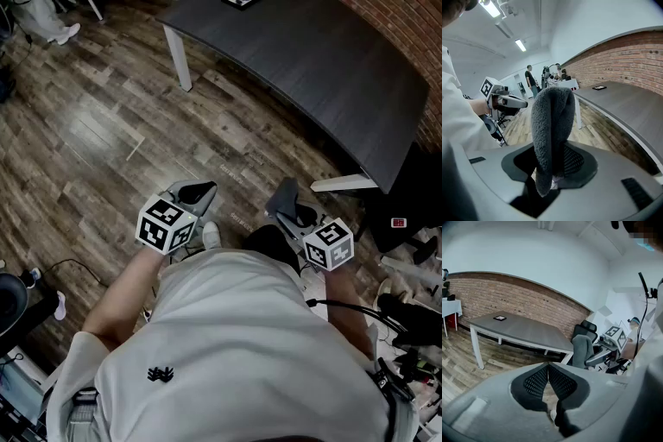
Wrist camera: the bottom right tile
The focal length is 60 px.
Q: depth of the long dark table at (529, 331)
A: 0.746 metres
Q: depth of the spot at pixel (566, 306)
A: 1.358 metres
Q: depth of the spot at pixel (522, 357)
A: 1.287 metres
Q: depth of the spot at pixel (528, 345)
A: 0.573 metres
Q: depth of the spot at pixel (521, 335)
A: 0.590 metres
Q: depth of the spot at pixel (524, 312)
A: 1.207 metres
